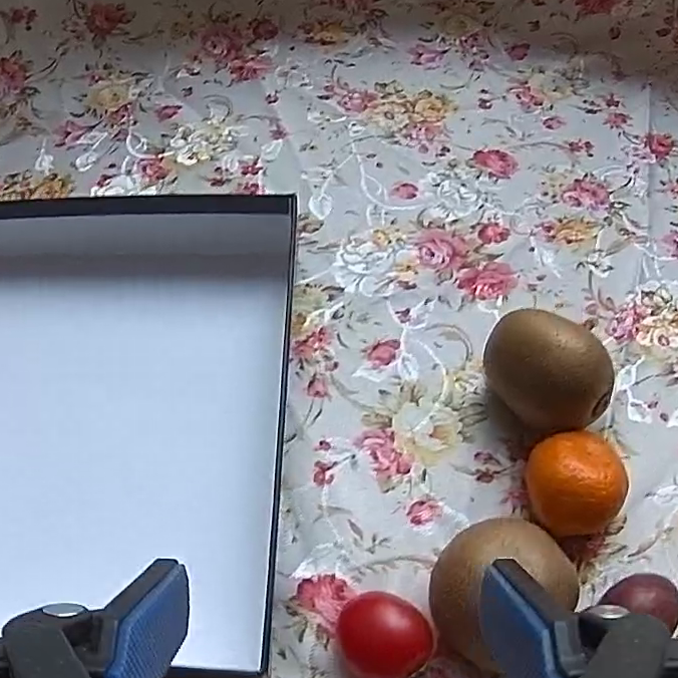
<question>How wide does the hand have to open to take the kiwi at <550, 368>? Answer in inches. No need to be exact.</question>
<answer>approximately 2 inches</answer>
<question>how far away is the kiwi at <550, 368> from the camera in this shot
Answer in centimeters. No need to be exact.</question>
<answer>approximately 30 centimeters</answer>
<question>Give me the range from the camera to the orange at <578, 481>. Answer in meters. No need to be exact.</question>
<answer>approximately 0.28 meters</answer>
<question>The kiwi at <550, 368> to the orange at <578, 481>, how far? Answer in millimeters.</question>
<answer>approximately 47 millimeters</answer>
